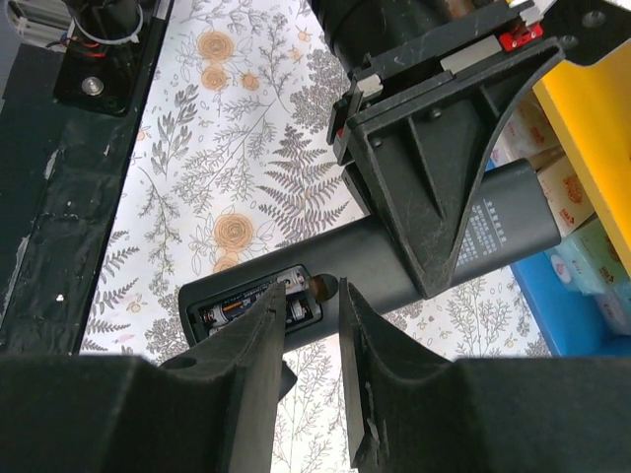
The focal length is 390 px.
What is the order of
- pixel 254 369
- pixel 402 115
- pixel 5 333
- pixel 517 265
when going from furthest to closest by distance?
pixel 517 265 → pixel 5 333 → pixel 402 115 → pixel 254 369

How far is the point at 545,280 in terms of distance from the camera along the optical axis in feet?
1.482

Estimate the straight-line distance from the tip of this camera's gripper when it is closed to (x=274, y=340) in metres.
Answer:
0.043

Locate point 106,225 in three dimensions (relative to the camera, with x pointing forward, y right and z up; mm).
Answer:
(372, -202, 15)

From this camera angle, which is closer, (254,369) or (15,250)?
(254,369)

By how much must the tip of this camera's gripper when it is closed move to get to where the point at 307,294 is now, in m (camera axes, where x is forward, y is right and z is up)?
(0.021, -0.002, -0.004)

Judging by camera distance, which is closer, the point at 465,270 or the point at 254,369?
the point at 254,369

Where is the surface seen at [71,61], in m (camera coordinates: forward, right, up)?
(0.390, -0.249, 0.183)

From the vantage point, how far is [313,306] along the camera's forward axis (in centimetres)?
17.0

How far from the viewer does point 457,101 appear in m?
0.170

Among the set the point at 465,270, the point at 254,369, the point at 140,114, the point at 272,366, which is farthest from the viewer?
the point at 140,114

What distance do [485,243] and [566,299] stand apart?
355 mm

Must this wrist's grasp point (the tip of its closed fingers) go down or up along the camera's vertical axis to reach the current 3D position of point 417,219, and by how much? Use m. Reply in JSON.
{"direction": "up", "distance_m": 0.029}

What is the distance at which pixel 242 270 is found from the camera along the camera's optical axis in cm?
17.8

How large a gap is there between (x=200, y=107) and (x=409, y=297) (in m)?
0.336

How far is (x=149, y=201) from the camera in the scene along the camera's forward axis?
383 mm

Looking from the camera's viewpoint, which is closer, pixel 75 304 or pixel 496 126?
pixel 496 126

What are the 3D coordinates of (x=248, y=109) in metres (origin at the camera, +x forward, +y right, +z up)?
(0.427, -0.074, 0.145)

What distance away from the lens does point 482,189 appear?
0.182m

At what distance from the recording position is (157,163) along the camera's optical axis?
0.393 meters

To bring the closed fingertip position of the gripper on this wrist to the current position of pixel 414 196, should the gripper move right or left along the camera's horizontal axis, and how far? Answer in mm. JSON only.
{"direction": "right", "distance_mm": 45}

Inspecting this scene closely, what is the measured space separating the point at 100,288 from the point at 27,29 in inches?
11.46

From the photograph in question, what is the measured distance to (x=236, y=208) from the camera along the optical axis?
1.317 feet

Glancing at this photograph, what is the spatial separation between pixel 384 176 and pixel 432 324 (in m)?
0.296

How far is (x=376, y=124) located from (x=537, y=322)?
40.2 cm

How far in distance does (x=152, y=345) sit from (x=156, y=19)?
0.353 metres

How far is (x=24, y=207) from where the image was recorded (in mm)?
358
